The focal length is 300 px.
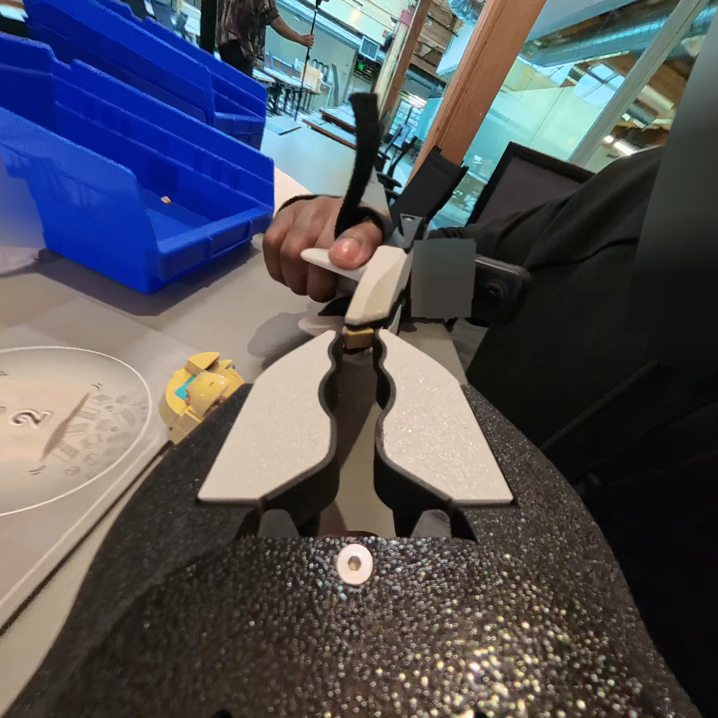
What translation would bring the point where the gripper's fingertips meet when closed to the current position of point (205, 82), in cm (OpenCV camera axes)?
(-22.8, -40.1, 30.5)

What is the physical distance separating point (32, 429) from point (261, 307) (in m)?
0.192

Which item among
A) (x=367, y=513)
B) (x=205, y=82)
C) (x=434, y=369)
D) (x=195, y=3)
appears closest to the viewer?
(x=434, y=369)

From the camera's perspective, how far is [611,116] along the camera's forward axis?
2.205 meters

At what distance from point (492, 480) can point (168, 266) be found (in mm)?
274

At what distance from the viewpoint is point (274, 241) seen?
0.213 metres

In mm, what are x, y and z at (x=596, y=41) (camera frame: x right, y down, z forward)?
(2484, -3320, 3148)

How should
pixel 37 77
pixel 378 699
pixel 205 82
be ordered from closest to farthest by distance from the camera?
1. pixel 378 699
2. pixel 37 77
3. pixel 205 82

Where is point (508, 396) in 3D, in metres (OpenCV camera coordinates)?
(0.144, 0.036, 0.290)

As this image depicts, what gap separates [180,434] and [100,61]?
25.29 inches

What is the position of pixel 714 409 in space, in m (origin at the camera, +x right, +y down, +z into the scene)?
(0.196, 0.028, 0.166)

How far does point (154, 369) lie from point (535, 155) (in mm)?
910

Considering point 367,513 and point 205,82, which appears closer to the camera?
point 367,513

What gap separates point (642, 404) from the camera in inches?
7.42

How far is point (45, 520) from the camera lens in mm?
135

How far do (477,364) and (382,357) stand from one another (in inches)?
11.06

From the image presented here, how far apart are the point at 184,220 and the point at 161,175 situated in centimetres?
6.9

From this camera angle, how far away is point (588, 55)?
3.295 meters

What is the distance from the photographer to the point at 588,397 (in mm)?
219

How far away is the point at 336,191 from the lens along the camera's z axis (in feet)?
3.358

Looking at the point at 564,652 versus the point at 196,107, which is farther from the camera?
the point at 196,107

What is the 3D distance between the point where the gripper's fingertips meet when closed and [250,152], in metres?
0.337

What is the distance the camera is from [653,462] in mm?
177

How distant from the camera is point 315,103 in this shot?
4936 mm

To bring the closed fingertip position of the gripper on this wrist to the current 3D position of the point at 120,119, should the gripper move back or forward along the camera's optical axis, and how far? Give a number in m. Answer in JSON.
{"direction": "forward", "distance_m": 0.218}

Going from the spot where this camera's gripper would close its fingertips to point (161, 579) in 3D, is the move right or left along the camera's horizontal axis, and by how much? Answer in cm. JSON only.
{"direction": "left", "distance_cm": 3.2}
